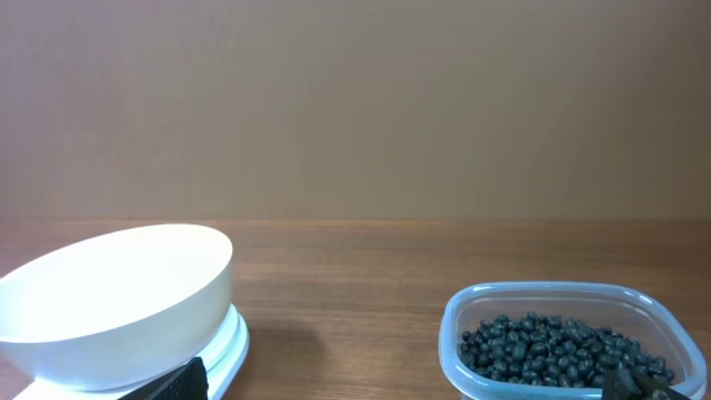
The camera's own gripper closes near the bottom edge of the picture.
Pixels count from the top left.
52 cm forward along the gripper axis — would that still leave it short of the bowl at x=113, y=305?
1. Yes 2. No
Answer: 2
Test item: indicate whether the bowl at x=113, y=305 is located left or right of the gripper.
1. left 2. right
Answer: 1
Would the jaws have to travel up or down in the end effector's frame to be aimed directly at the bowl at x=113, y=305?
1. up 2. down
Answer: 2
